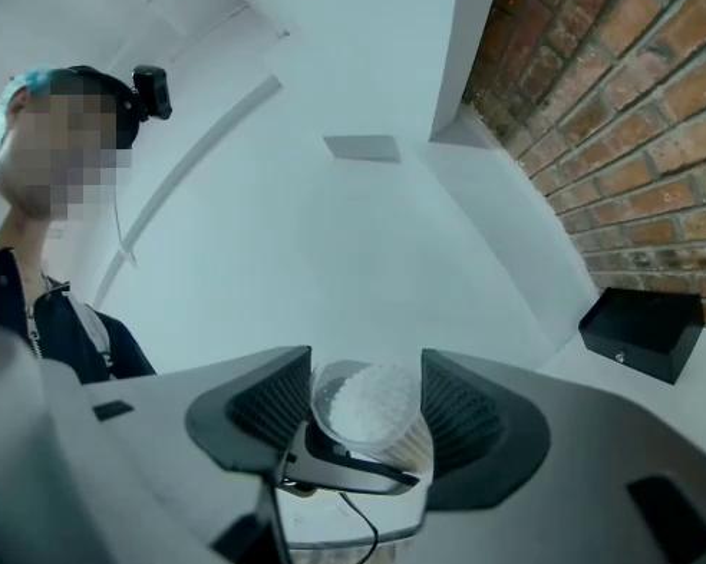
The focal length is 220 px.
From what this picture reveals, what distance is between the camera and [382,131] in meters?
0.50

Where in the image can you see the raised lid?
[325,398]

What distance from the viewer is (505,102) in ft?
0.99

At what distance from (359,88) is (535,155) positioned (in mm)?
512

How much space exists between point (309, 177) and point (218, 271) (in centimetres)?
54.0

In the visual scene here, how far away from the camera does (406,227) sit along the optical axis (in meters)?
0.65

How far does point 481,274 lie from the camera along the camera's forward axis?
0.61m

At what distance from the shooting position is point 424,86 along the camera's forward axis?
30.9 centimetres

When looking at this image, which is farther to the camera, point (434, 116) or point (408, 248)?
point (408, 248)

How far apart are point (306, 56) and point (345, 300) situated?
2.743 ft

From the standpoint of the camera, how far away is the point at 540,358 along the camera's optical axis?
0.50 metres

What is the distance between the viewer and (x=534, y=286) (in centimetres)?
45.0

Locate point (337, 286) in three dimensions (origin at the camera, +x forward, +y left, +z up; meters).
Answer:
(0.719, 0.050, -0.015)

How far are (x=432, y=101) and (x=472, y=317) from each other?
612 millimetres

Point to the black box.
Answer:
(643, 332)

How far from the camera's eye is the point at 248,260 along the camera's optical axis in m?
0.79

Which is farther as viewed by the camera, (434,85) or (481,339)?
(481,339)

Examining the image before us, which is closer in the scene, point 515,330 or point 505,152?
point 505,152

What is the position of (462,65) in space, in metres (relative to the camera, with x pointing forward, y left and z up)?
(0.242, -0.195, 0.385)
